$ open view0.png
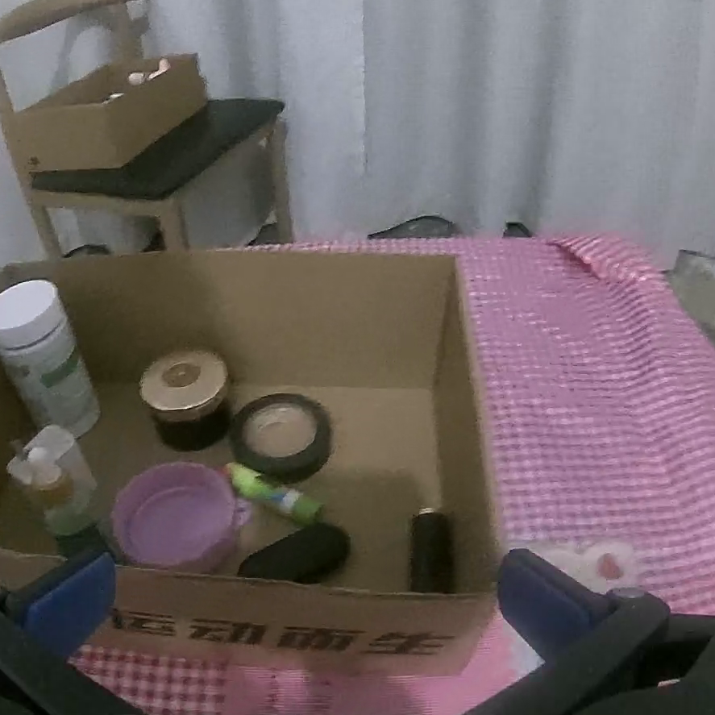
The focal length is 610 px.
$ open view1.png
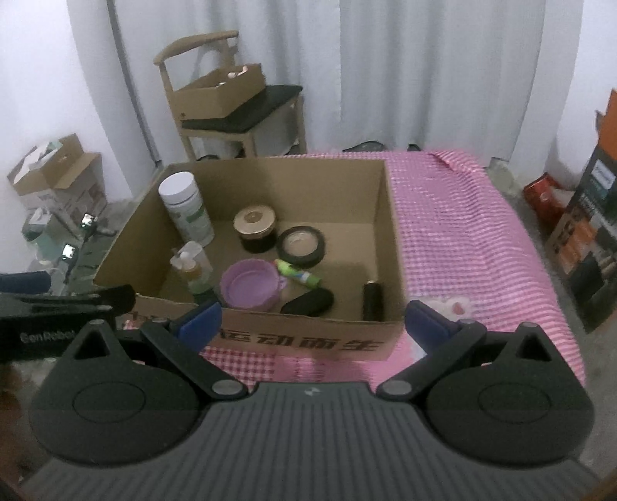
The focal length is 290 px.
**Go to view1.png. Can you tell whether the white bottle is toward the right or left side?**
left

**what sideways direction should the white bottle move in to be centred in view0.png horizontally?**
right

